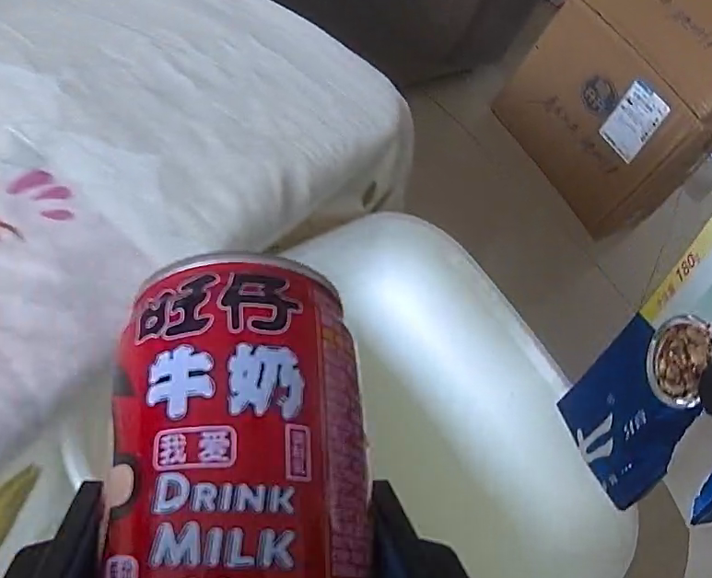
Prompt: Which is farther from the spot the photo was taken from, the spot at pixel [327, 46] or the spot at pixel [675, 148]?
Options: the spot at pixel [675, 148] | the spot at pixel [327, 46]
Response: the spot at pixel [675, 148]

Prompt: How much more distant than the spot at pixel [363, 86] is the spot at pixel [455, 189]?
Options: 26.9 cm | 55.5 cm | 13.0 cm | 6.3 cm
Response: 55.5 cm

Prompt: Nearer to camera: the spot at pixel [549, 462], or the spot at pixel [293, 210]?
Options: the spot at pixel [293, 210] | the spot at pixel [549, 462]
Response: the spot at pixel [293, 210]

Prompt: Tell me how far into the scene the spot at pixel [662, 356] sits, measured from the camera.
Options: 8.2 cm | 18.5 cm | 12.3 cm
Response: 18.5 cm

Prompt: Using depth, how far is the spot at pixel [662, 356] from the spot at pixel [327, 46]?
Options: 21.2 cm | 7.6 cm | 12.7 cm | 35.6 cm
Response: 21.2 cm

